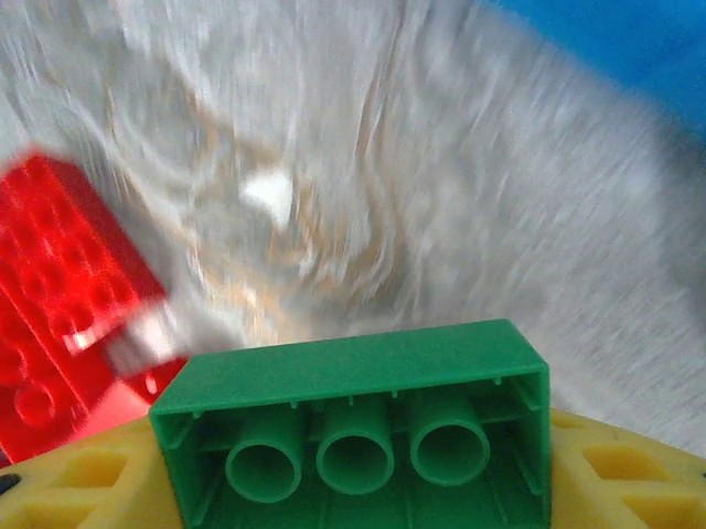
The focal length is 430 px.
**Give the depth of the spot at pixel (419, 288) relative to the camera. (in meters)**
0.151m

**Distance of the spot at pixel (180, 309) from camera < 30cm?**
yes

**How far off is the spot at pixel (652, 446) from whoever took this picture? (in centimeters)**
7.0cm

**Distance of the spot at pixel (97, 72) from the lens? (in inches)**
6.2in

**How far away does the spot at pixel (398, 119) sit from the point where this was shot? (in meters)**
0.151m

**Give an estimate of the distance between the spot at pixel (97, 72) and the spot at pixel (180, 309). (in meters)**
0.093m

